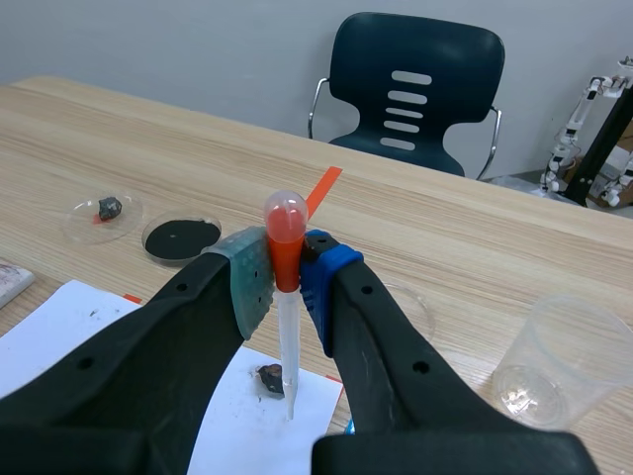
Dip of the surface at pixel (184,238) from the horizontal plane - 4 degrees
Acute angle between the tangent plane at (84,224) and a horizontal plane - 1 degree
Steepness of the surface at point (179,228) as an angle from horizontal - 1 degree
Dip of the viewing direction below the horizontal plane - 43 degrees
